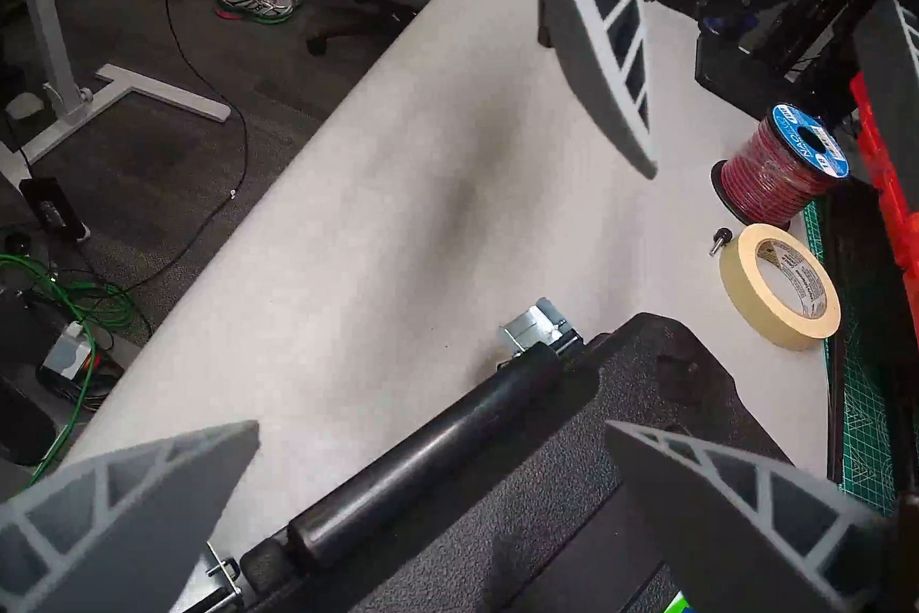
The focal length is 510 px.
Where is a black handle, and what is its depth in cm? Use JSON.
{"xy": [326, 531], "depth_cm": 14.8}
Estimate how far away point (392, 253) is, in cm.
34.2
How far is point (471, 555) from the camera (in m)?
0.152
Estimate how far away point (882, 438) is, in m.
0.376
